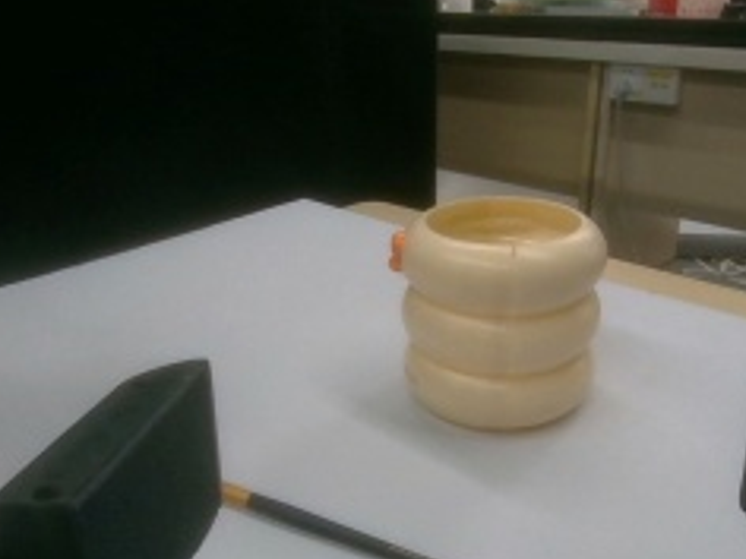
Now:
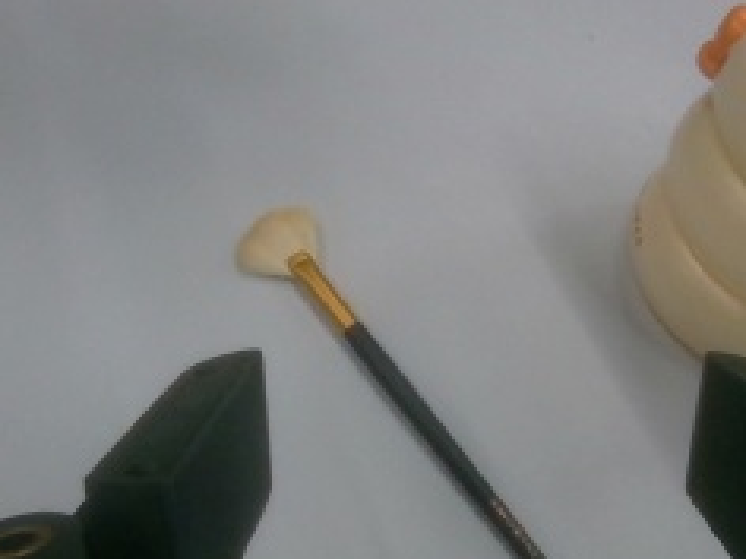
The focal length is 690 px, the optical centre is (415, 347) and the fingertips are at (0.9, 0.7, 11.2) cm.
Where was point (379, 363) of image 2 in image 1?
[275, 508]
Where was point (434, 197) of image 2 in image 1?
[273, 416]
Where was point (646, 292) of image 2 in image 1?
[432, 408]
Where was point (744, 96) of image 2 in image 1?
[419, 267]
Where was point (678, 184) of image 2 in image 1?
[415, 335]
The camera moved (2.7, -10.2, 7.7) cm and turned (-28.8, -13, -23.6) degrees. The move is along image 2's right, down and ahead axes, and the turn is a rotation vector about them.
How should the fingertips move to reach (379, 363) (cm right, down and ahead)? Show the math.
Match in image 1: (275, 508)
Lens distortion: small
With the camera's turn undone = (275, 508) rotated by (28.8, 13, 23.6) degrees = (451, 124)
Disparity in y = 124 - 363 = -239 px
Pixels from centre = 124 - 347 = -223 px
Depth = (focal length * move down - pixels from centre * move ahead) / disparity = (690 * (-10.2) - (-223) * 7.7) / (-239) = (-7038 - (-1717.1)) / (-239) = -5320.9 / (-239) = 22.3 cm
Right of the camera = (x - centre x) * depth / focal length = (379 - 415) * 22.3 / 690 = -1.2 cm
Down from the camera = (y - centre y) * depth / focal length = (363 - 347) * 22.3 / 690 = 0.5 cm
Offset = (right, down, depth) - fingertips = (-1.2, 0.5, 22.3) - (0.9, 0.7, 11.2) = (-2.1, -0.2, 11.1) cm
Is that point where the fingertips would close? no
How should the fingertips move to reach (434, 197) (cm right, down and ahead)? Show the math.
Match in image 1: (273, 416)
Lens distortion: small
With the camera's turn undone = (273, 416) rotated by (28.8, 13, 23.6) degrees = (484, 28)
Disparity in y = 28 - 197 = -169 px
Pixels from centre = 28 - 347 = -319 px
Depth = (focal length * move down - pixels from centre * move ahead) / disparity = (690 * (-10.2) - (-319) * 7.7) / (-169) = (-7038 - (-2456.3)) / (-169) = -4581.7 / (-169) = 27.1 cm
Right of the camera = (x - centre x) * depth / focal length = (434 - 415) * 27.1 / 690 = 0.7 cm
Down from the camera = (y - centre y) * depth / focal length = (197 - 347) * 27.1 / 690 = -5.9 cm
Offset = (right, down, depth) - fingertips = (0.7, -5.9, 27.1) - (0.9, 0.7, 11.2) = (-0.2, -6.6, 15.9) cm
Is that point where the fingertips would close? no
